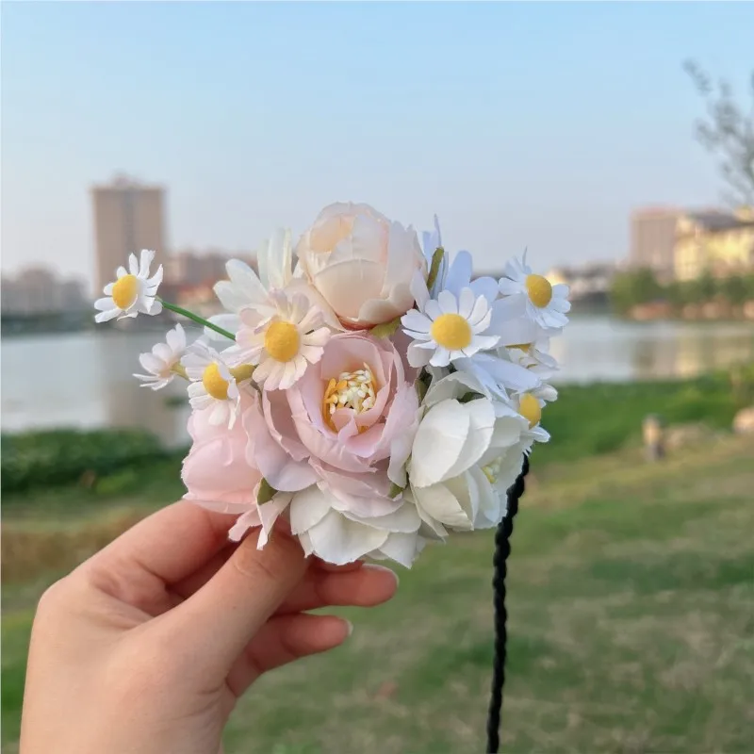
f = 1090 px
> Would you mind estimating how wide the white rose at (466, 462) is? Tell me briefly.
Just about 3.6 cm.
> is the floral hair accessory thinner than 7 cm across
no
